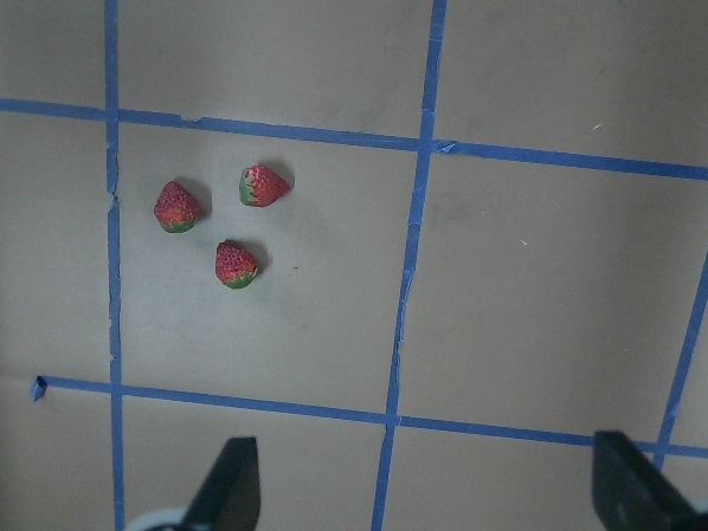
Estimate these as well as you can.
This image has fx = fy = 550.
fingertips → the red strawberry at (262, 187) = 28.2 cm
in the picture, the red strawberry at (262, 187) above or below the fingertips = above
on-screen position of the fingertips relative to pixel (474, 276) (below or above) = below
